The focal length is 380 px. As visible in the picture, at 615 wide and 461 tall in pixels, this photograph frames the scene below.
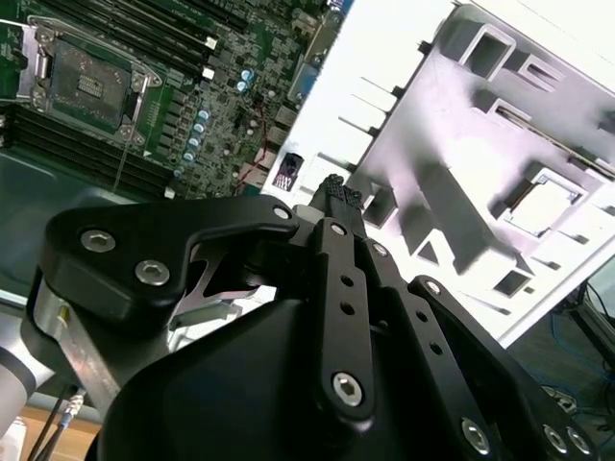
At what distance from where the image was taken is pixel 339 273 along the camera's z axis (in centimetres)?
9.6

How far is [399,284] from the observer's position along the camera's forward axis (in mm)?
110

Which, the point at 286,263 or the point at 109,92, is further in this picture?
the point at 109,92

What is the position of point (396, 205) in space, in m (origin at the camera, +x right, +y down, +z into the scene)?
(0.081, -0.021, 0.340)

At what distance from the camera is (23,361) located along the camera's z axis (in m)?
0.38

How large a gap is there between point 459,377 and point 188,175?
0.32 meters

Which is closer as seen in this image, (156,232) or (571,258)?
(156,232)

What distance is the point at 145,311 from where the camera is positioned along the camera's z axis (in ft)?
0.23

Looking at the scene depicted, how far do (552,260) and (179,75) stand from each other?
0.43 m

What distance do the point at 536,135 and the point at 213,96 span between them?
0.28 m

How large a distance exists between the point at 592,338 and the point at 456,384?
4.074 ft

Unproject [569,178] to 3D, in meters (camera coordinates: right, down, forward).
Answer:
(0.250, -0.048, 0.359)

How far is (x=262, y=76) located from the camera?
0.994 feet

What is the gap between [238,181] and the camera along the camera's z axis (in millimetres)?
352

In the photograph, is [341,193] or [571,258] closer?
[341,193]

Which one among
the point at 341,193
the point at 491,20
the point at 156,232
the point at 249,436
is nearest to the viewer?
the point at 249,436

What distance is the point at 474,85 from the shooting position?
0.32 metres

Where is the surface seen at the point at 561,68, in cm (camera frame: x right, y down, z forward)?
(20.9, -13.1, 30.8)

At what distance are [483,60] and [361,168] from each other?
13.1cm

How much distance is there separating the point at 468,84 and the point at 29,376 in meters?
0.50

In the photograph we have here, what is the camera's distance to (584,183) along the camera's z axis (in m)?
0.36

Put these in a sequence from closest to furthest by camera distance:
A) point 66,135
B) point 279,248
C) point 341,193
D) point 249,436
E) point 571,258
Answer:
point 249,436
point 279,248
point 341,193
point 66,135
point 571,258

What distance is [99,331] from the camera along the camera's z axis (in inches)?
2.79
